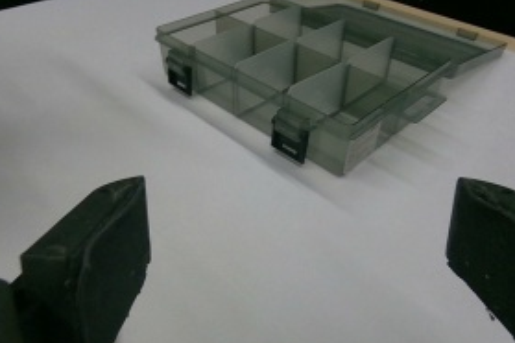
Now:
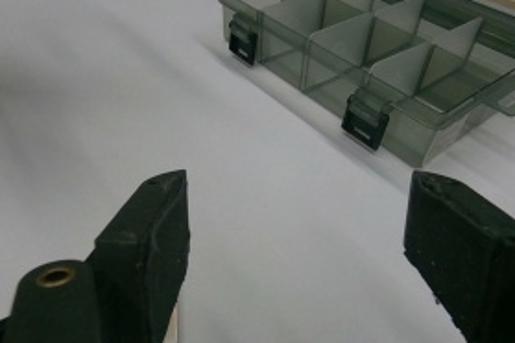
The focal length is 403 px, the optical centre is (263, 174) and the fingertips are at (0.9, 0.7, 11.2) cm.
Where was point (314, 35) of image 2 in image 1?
[239, 65]
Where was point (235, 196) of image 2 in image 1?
[173, 216]
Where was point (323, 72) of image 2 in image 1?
[252, 97]
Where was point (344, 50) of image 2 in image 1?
[271, 76]
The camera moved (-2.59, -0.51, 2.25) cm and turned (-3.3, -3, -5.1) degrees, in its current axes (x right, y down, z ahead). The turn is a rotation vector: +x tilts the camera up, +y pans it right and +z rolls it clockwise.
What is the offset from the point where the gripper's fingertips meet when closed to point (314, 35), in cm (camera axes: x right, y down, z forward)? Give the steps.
Match in image 1: (239, 65)
Lens distortion: small
Corrected for the turn = (239, 65) rotated by (3.3, 3, 5.1) degrees = (271, 39)
Shift in x = 271 - 314 = -43 px
Pixels from centre = 271 - 263 = 8 px
Depth = (focal length · move right - pixels from centre · move ahead) / shift = (403 · (-2.59) - 8 · 2.25) / (-43) = (-1043.77 - 18) / (-43) = -1061.77 / (-43) = 24.7 cm
Right of the camera = (x - centre x) · depth / focal length = (314 - 263) · 24.7 / 403 = 3.1 cm
Down from the camera = (y - centre y) · depth / focal length = (35 - 174) · 24.7 / 403 = -8.5 cm
From the fingertips = (right, down, depth) - fingertips = (3.1, -8.5, 24.7) - (0.9, 0.7, 11.2) = (2.2, -9.2, 13.5) cm
Between the fingers? no
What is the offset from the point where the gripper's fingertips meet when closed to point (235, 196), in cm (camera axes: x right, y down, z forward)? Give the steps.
Match in image 1: (173, 216)
Lens distortion: small
Corrected for the turn = (173, 216) rotated by (3.3, 3, 5.1) degrees = (193, 185)
Shift in x = 193 - 235 = -42 px
Pixels from centre = 193 - 263 = -70 px
Depth = (focal length · move right - pixels from centre · move ahead) / shift = (403 · (-2.59) - (-70) · 2.25) / (-42) = (-1043.77 - (-157.5)) / (-42) = -886.27 / (-42) = 21.1 cm
Right of the camera = (x - centre x) · depth / focal length = (235 - 263) · 21.1 / 403 = -1.5 cm
Down from the camera = (y - centre y) · depth / focal length = (196 - 174) · 21.1 / 403 = 1.2 cm
From the fingertips = (right, down, depth) - fingertips = (-1.5, 1.2, 21.1) - (0.9, 0.7, 11.2) = (-2.4, 0.5, 9.9) cm
Between the fingers? no
